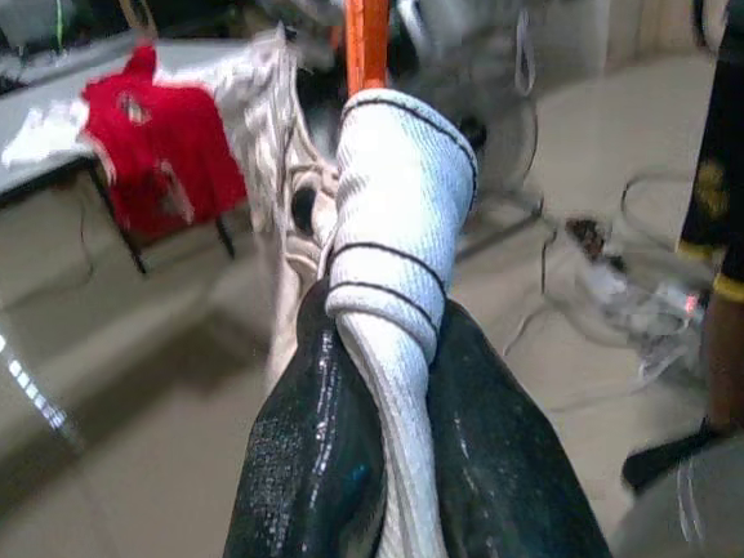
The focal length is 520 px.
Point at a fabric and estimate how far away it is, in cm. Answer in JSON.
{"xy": [159, 135], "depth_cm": 81.4}
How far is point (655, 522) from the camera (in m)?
0.426
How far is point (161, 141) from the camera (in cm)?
81.6
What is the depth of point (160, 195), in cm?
84.0
